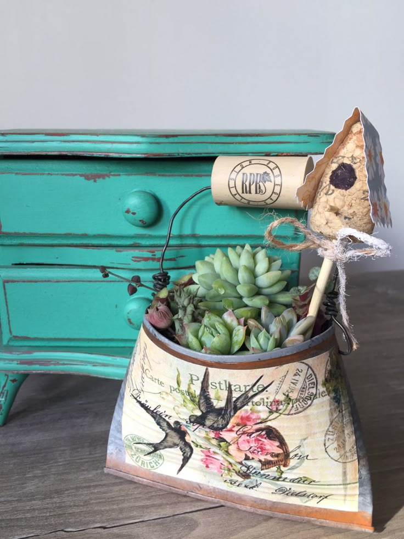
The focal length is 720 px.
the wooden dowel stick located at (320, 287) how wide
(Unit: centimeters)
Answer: Around 0.4 cm, I'd say.
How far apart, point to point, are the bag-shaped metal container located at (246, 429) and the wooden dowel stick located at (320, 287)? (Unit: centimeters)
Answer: Close to 7.3 cm.
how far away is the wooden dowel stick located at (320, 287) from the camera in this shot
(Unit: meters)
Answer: Roughly 0.330 m.
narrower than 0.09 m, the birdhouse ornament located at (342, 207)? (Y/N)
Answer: Y
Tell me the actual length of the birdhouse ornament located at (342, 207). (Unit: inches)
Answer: Best guess, 3.6 in.
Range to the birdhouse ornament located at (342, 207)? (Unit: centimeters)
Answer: I'd say 31.2 cm.
